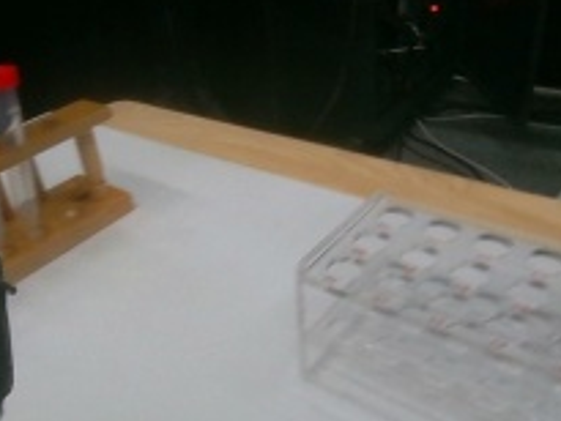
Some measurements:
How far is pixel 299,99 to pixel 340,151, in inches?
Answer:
44.5 inches
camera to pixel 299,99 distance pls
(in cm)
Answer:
166.7 centimeters
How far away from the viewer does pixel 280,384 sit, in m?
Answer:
0.304 meters
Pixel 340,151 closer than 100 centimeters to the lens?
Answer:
Yes
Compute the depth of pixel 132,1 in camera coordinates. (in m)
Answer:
1.585 meters
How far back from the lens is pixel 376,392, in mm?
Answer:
294 millimeters
